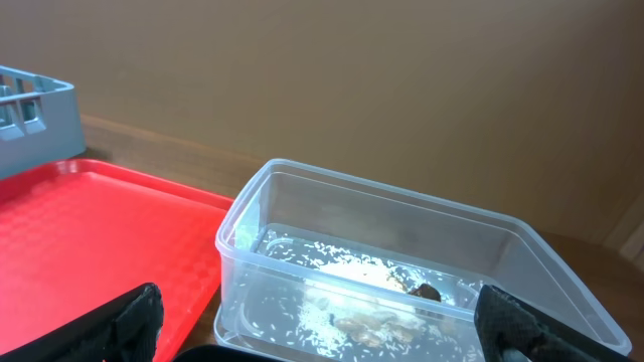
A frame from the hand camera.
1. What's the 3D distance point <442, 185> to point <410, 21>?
Looks like 28.8 cm.
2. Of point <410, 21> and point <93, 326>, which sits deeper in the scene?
Point <410, 21>, it's more distant.
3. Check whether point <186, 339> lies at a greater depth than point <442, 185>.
No.
